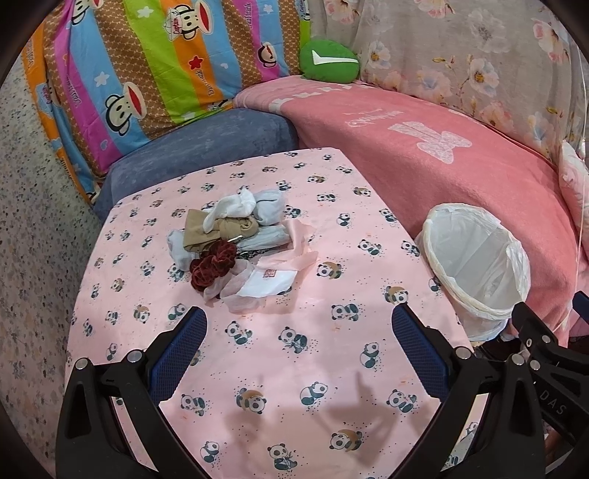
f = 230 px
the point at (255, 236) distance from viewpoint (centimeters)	33.8
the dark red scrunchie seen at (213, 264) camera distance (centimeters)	26.6
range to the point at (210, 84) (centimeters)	78.9
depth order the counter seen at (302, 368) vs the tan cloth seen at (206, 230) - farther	tan cloth
